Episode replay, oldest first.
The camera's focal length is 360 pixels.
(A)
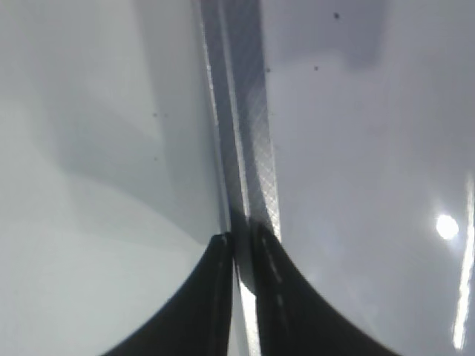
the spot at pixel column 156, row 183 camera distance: 12.5 cm
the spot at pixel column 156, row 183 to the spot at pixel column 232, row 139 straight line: 3.2 cm
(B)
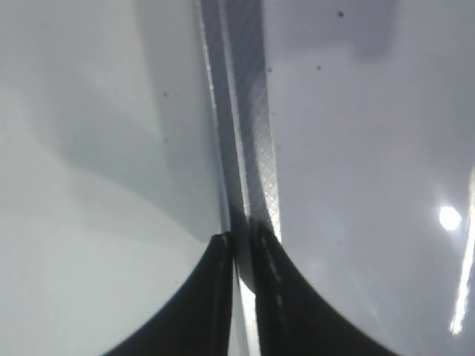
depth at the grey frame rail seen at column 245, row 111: 11.5 cm
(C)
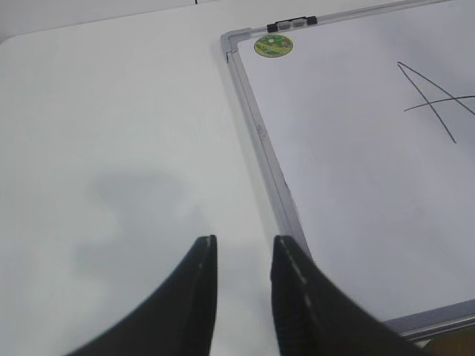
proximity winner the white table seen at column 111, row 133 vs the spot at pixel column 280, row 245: the spot at pixel column 280, row 245
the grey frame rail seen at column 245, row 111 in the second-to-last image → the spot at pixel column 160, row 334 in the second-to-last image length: 7.0 cm
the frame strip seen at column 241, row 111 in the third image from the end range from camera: 11.1 cm
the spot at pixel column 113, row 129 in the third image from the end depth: 11.7 cm
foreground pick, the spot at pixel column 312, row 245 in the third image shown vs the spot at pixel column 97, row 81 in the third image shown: the spot at pixel column 312, row 245 in the third image shown
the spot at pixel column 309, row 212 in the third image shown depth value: 36.5 cm
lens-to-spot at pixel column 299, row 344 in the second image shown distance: 6.4 cm
